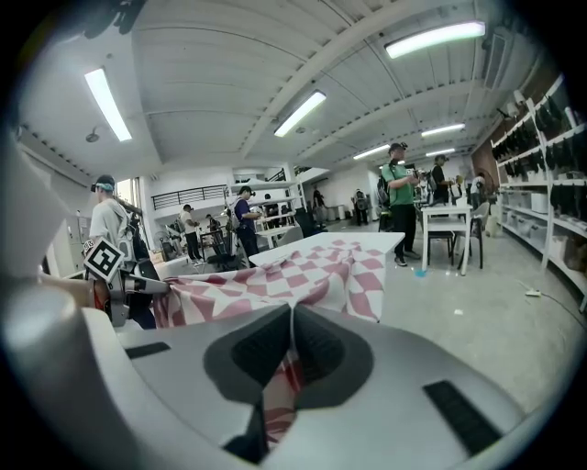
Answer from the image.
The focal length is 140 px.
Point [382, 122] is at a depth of 8.3 feet.
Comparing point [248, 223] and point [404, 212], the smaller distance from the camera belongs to point [404, 212].
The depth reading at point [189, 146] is 7.2 feet.
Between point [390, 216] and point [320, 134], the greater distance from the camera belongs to point [320, 134].
